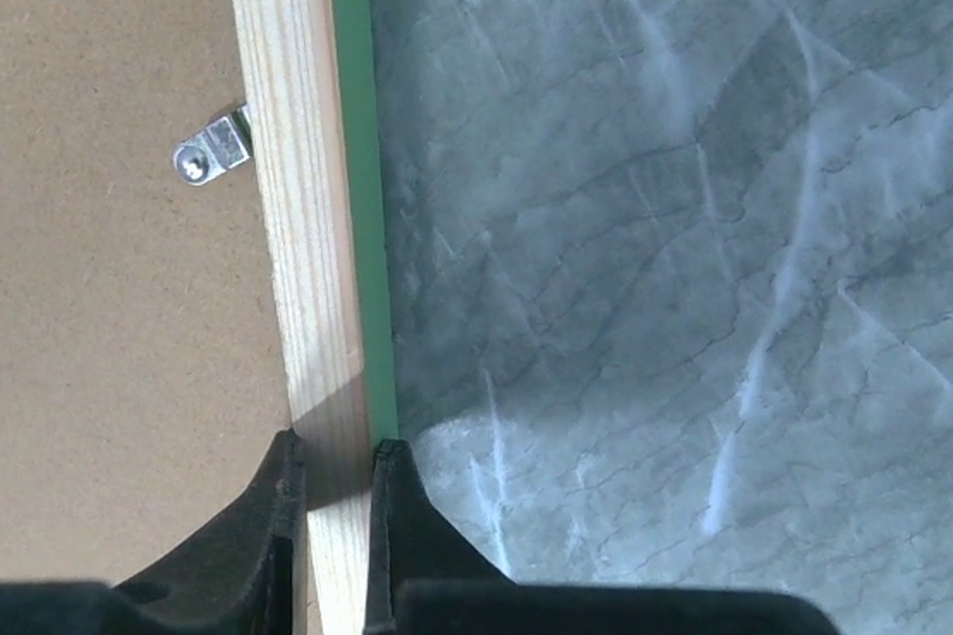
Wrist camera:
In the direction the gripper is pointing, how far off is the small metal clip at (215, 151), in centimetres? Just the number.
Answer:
3
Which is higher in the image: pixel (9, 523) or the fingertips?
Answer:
the fingertips
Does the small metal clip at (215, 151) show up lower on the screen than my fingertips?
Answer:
no
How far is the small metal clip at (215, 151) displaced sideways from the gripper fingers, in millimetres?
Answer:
left by 24
